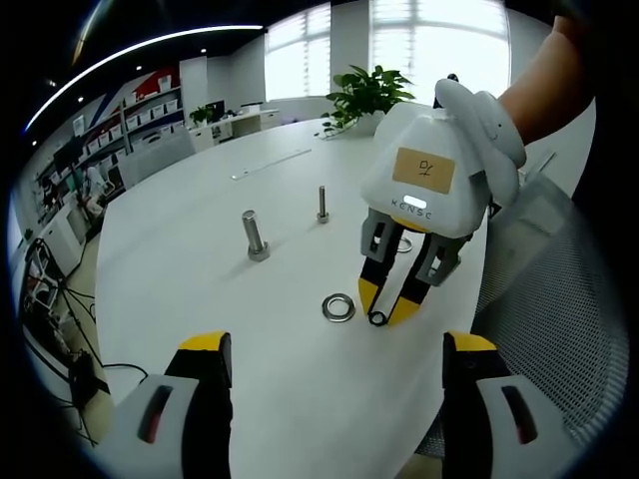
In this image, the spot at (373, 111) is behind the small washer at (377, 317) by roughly 22.9 in.
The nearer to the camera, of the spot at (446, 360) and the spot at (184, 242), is the spot at (446, 360).
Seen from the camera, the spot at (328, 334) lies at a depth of 7.8 in.
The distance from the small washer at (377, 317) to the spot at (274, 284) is 5.0 in.
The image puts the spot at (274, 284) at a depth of 9.7 in.
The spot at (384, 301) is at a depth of 9.0 in.
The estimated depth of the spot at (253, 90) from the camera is 127.3 in.
